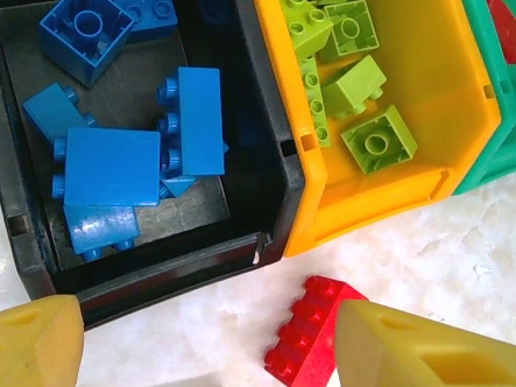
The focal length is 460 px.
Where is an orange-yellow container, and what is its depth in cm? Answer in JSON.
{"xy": [439, 89], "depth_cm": 25.8}
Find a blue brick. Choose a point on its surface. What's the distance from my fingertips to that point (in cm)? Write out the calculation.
Where the fingertips would meet: at (209, 321), depth ~ 9.4 cm
Blue brick: at (85, 30), depth ~ 22.1 cm
Forward = object depth - fingertip depth = 22.1 - 9.4 = 12.7 cm
Right of the fingertips ~ -5.9 cm
Down from the fingertips ~ -9.4 cm
Distance = sqrt(forward**2 + right**2 + down**2) = sqrt(12.7**2 + (-5.9)**2 + (-9.4)**2) = 16.9 cm
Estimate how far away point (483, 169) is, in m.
0.267
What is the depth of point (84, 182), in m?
0.183
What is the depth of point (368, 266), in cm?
29.5
